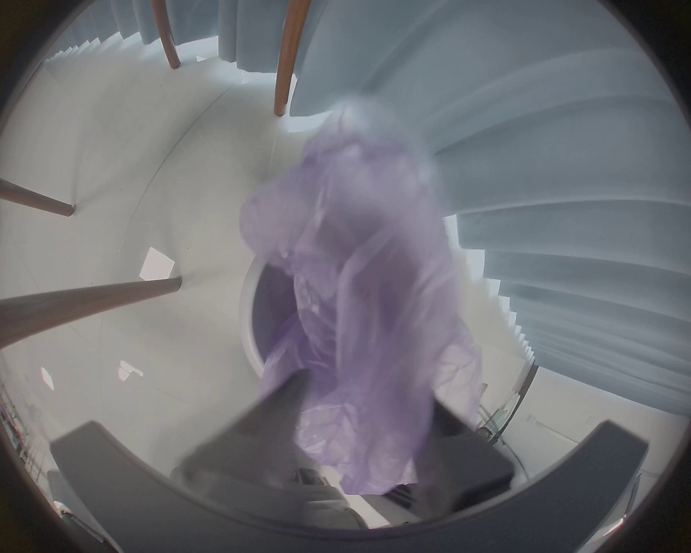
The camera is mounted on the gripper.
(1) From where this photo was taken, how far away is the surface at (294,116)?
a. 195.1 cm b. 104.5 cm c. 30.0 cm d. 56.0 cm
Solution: c. 30.0 cm
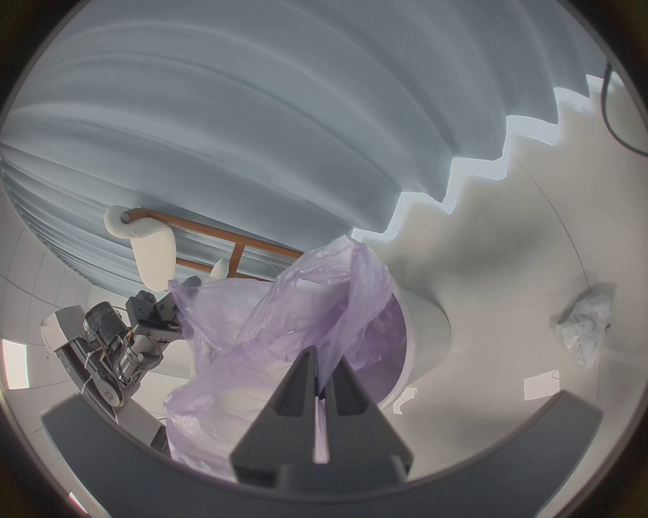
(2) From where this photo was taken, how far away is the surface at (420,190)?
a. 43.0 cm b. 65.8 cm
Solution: a. 43.0 cm
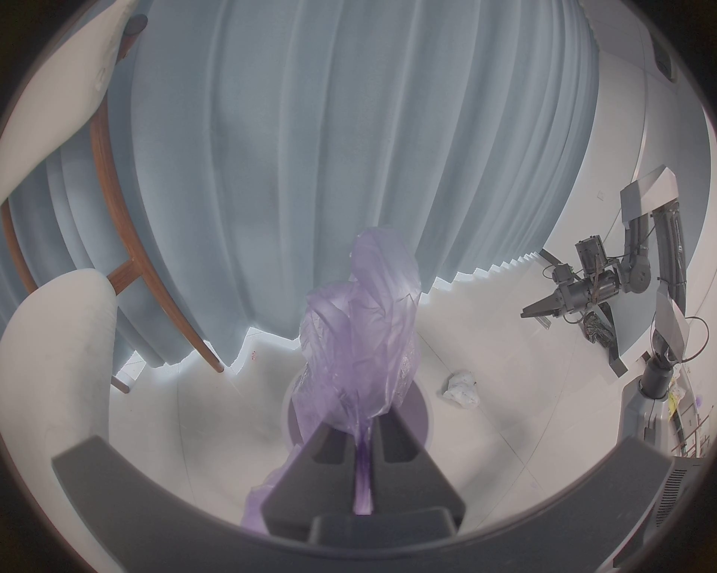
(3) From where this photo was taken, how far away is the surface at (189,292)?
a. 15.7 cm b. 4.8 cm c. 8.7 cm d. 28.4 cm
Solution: d. 28.4 cm
